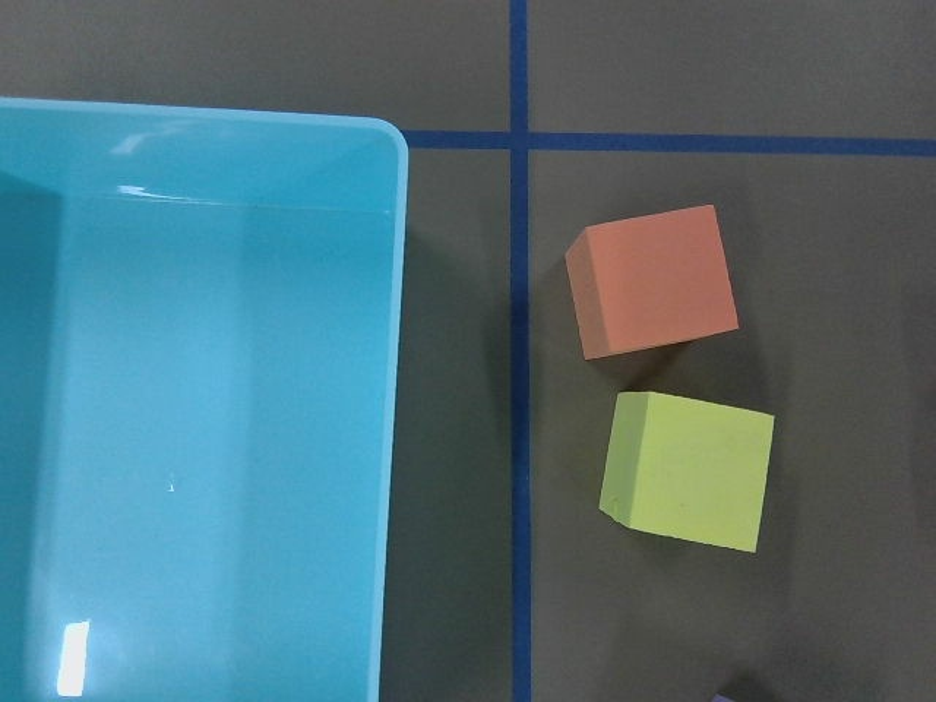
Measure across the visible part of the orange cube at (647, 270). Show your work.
Physical span ≈ 6.1 cm
Endpoints: (637, 217), (662, 345)
Apparent span = √((662 - 637)² + (345 - 217)²) = 130 px
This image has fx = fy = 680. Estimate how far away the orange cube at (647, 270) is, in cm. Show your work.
Distance from the camera = focal length × physical span / apparent span = 680 × 6.1 / 130 = 31.9 cm
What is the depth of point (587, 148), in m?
0.38
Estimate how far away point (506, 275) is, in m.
0.37
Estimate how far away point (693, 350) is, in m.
0.38
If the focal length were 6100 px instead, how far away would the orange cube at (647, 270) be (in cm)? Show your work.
Distance from the camera = focal length × physical span / apparent span = 6100 × 6.1 / 130 = 286.2 cm
